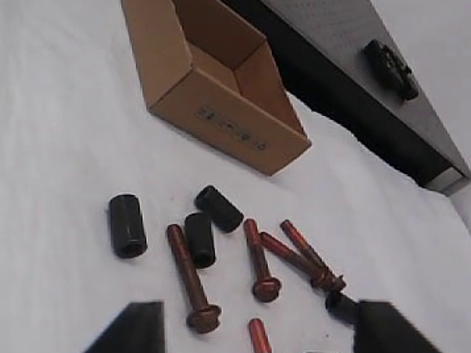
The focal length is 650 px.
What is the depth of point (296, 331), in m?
0.444
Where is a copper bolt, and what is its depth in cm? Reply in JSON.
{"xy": [267, 286], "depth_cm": 42.7}
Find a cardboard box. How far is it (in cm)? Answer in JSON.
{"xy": [234, 65], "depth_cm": 63.7}
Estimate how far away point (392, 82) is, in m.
0.897
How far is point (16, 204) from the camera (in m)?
0.316
